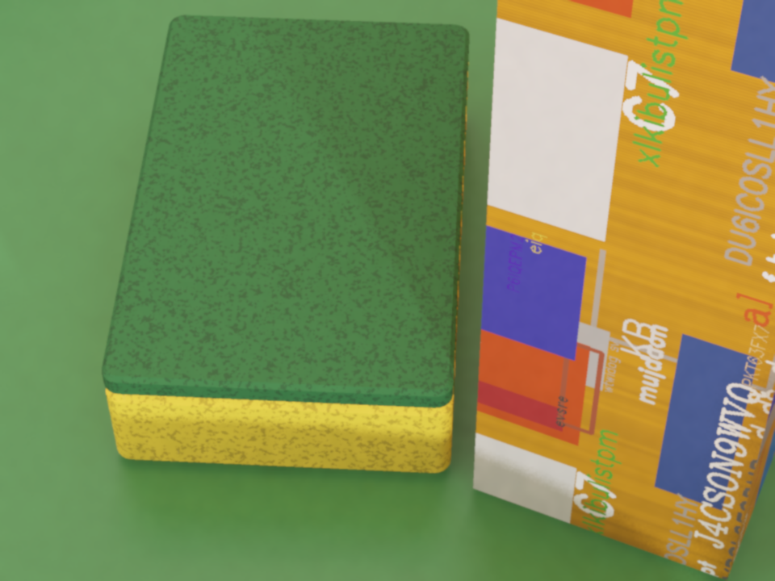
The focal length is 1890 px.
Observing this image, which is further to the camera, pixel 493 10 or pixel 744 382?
pixel 493 10

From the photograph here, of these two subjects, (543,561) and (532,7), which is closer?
(532,7)

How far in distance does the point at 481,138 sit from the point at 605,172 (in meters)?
0.159

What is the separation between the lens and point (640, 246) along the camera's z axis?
330mm

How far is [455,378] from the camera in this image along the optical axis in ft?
1.407

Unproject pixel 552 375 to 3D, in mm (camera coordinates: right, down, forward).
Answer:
(32, 17, 368)

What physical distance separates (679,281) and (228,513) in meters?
0.124

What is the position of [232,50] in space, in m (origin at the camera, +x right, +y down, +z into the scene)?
(-0.037, -0.058, 0.454)

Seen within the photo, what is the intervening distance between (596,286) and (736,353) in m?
0.028

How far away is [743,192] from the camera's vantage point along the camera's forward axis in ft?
1.016

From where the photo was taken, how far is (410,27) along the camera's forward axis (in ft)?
1.505

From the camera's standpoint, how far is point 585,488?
1.283 ft

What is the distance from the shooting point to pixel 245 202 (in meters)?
0.422

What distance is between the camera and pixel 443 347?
396 millimetres

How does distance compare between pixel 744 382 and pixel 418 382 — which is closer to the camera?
pixel 744 382

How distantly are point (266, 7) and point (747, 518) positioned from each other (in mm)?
201

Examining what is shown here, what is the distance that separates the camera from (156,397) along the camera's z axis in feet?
1.301

